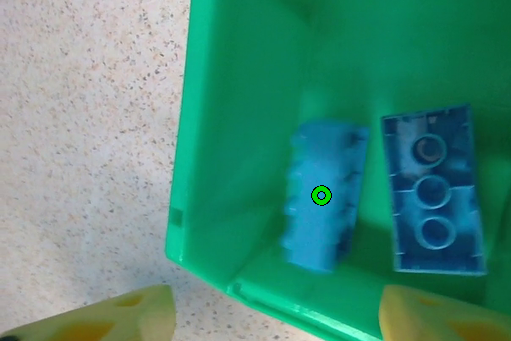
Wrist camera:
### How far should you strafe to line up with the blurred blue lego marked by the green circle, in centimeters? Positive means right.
1.9

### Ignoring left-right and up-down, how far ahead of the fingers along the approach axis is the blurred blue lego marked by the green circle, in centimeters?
5.2

